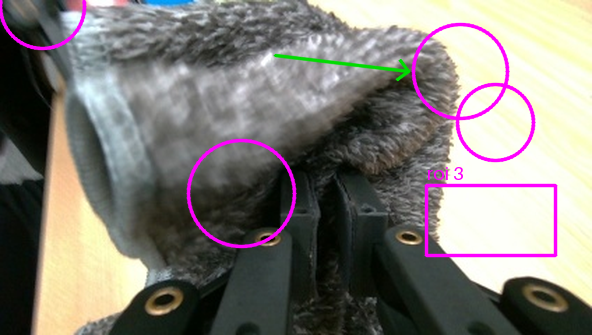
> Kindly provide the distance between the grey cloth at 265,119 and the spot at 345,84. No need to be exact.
Approximately 1in
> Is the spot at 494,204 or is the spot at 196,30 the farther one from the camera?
The spot at 494,204
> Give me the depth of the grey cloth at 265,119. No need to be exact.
Approximately 3in
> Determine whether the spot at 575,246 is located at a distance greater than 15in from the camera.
No
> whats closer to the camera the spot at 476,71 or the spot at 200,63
The spot at 200,63
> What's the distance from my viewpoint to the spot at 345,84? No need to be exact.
Approximately 3in
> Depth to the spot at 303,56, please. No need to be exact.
Approximately 3in
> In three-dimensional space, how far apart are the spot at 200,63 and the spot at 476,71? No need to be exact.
Approximately 11in
